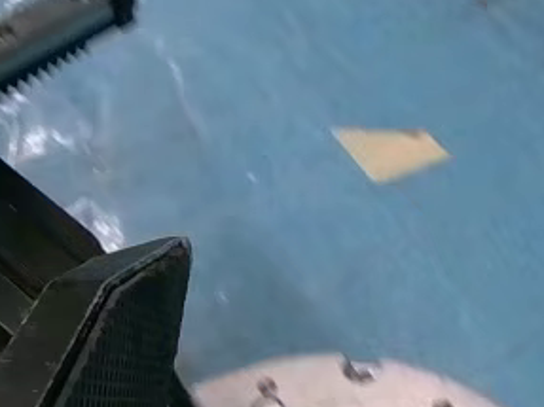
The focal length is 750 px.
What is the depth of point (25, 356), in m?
0.068
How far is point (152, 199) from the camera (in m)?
0.226
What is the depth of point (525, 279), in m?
0.191
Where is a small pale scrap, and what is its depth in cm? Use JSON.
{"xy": [389, 156], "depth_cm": 22.2}
